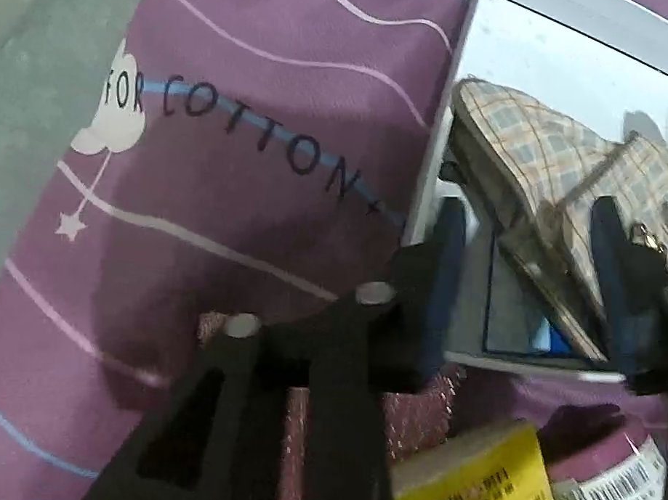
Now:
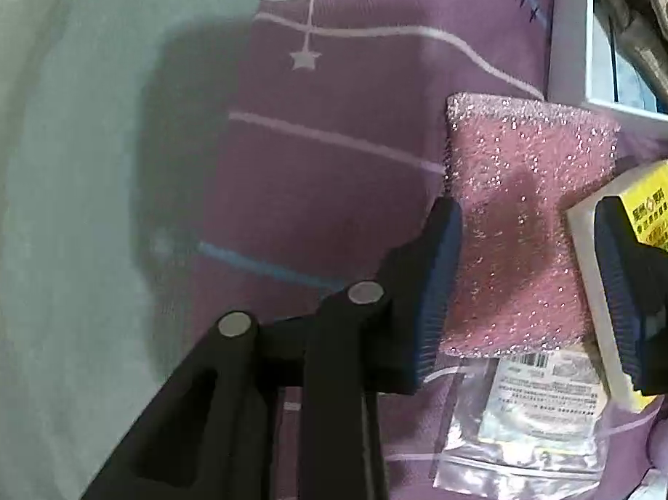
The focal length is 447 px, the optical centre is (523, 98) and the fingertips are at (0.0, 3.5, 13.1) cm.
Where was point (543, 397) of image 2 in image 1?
out of view
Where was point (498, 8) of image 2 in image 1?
[288, 200]
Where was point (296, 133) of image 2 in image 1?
[38, 305]
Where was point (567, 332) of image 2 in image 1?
out of view
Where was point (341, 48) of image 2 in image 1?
[101, 226]
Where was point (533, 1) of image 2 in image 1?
[367, 192]
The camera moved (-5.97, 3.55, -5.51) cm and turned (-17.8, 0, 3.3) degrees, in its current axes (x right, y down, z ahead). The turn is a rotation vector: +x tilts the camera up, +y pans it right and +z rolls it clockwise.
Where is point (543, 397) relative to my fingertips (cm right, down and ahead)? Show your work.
Same point in image 1: out of view, so can't triangulate
Depth by eye ~ 15.8 cm
Right of the camera ~ 0.8 cm
Down from the camera ~ 12.6 cm
Offset = (right, down, depth) - fingertips = (0.8, 12.6, 15.8) - (0.0, 3.5, 13.1) = (0.8, 9.1, 2.7) cm
Would closing now pinch that exact spot? no
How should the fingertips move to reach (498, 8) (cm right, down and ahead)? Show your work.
Same point in image 1: (288, 200)
Lens distortion: too large to triangulate
Depth by eye ~ 18.1 cm
Right of the camera = (x - centre x) * depth / focal length = (498 - 523) * 18.1 / 447 = -1.0 cm
Down from the camera = (y - centre y) * depth / focal length = (8 - 98) * 18.1 / 447 = -3.6 cm
Offset = (right, down, depth) - fingertips = (-1.0, -3.6, 18.1) - (0.0, 3.5, 13.1) = (-1.0, -7.1, 5.0) cm
Would closing now pinch that exact spot? no
